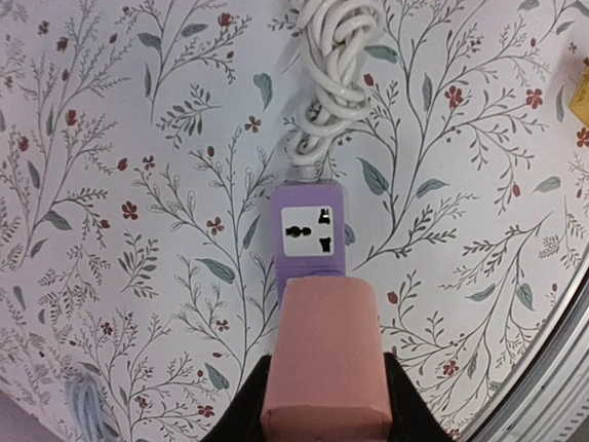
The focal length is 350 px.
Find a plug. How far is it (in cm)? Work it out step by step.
Position in the image: (306, 210)
Endpoints: (274, 242), (344, 236)
Span in pixels = √((344 − 274)² + (242 − 236)²) = 70 px
True span ≈ 4.7 cm
Distance from the camera = focal length × true span / span in pixels = 350 × 4.7 / 70 = 23.5 cm
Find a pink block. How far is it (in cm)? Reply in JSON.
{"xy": [326, 385], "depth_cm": 6.3}
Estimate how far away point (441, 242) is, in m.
0.262
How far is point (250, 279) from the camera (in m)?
0.268
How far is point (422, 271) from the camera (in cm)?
26.5
